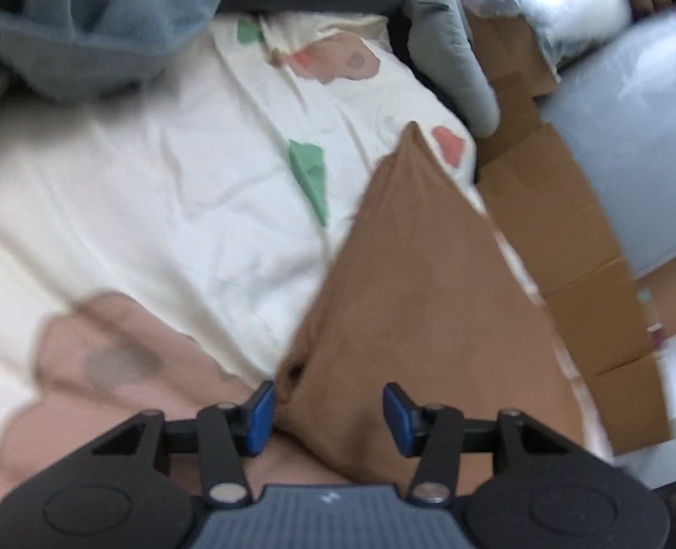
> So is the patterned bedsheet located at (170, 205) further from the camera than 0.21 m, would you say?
Nope.
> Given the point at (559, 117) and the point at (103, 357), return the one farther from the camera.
The point at (559, 117).
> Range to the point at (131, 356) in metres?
Roughly 0.116 m.
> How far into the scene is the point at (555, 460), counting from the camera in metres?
Roughly 0.058 m.
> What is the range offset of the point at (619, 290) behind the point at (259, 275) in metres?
Roughly 0.377 m.
